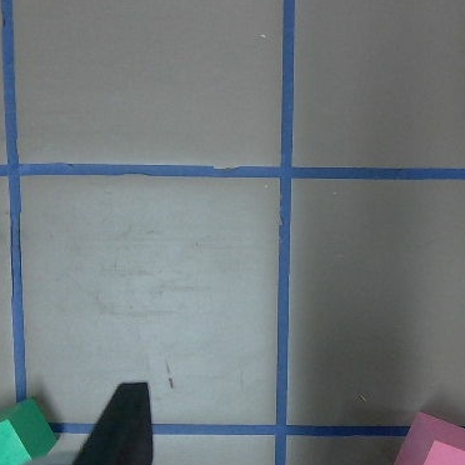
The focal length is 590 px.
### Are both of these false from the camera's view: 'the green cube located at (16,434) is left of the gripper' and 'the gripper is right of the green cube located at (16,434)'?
no

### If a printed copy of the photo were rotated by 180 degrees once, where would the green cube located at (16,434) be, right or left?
right

